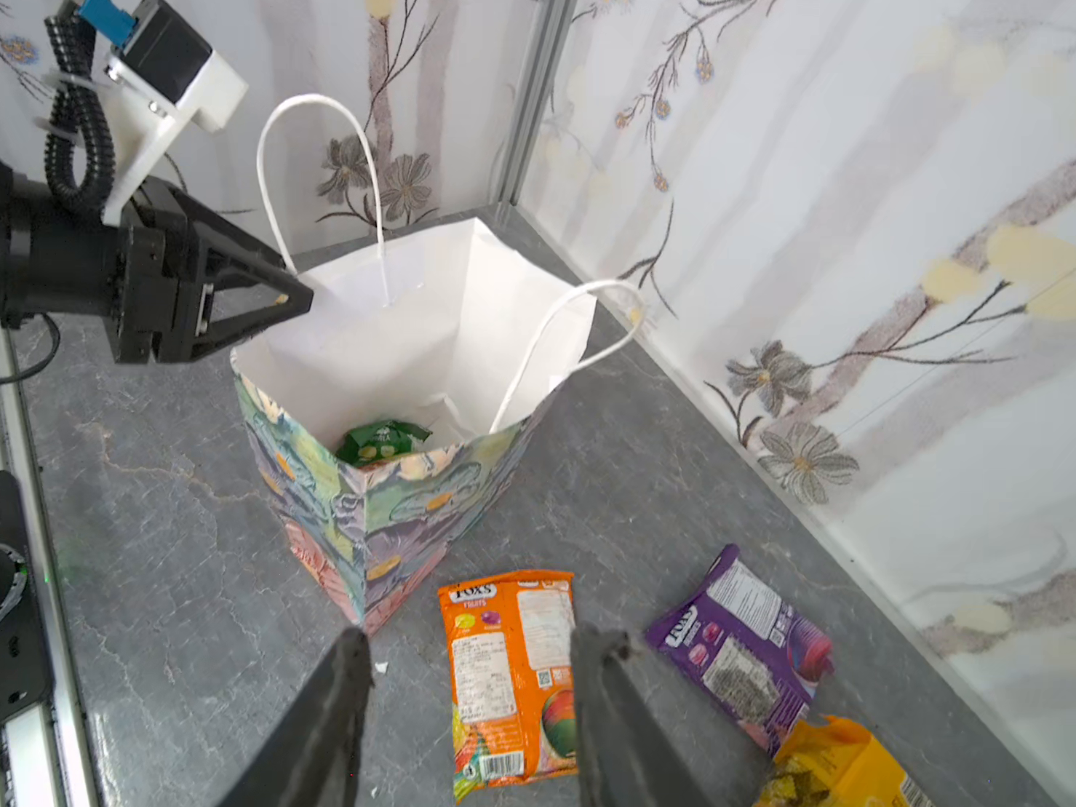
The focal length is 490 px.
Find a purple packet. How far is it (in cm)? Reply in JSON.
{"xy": [735, 637], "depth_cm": 47.1}
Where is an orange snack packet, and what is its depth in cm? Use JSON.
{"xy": [508, 615], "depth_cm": 45.1}
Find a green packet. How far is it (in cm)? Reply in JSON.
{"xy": [382, 439], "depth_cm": 46.5}
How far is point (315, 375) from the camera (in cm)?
36.0
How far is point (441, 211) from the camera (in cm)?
85.5
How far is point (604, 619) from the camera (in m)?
0.49
